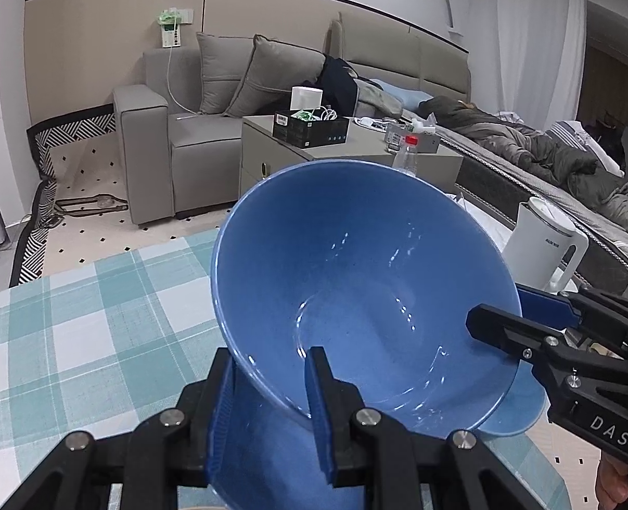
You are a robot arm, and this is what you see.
> Which is closer: the white kettle located at (545, 245), the teal checked cloth located at (66, 344)?
1: the white kettle
2: the teal checked cloth
2
> Which is closer: the sofa located at (191, 136), the point at (326, 224)?
1: the point at (326, 224)
2: the sofa located at (191, 136)
1
> Which is closer: the point at (19, 143), the large blue cone-shaped bowl located at (352, 266)?
1: the large blue cone-shaped bowl located at (352, 266)
2: the point at (19, 143)
1
> Which is closer: the point at (428, 370), the point at (51, 100)?
1: the point at (428, 370)
2: the point at (51, 100)
1
